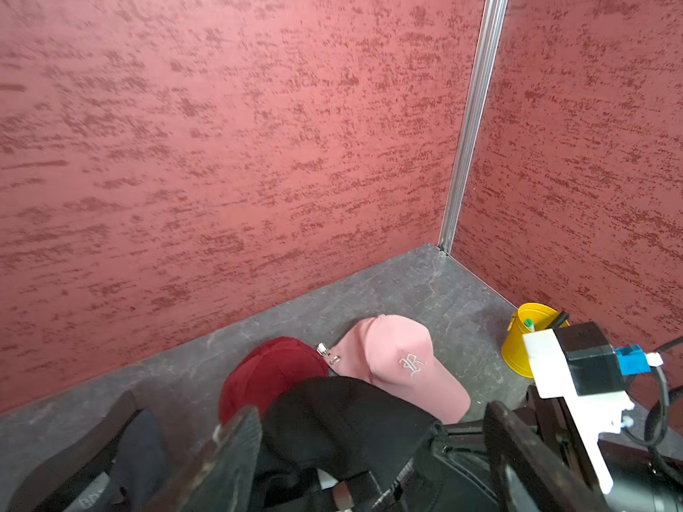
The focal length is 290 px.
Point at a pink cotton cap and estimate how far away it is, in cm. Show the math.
Location: (384, 350)
Edge pixels: (346, 333), (464, 388)
Size in pixels = √((464 − 346)² + (388 − 333)²) = 130 px
True size ≈ 25.6 cm
Depth = focal length × true size / size in pixels = 290 × 25.6 / 130 = 57.1 cm
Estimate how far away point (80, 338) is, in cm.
53.0
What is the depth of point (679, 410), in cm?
55.8
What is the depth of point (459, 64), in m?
0.675
